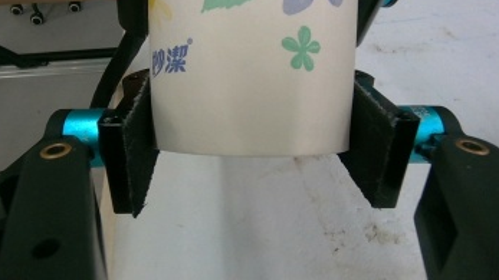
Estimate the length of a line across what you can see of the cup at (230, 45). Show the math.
True size ≈ 5.7 cm
Opposite edges: (150, 45), (354, 45)
Size in pixels = 354 - 150 = 204 px
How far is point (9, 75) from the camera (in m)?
1.35
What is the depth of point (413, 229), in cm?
20.6
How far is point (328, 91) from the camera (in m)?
0.08
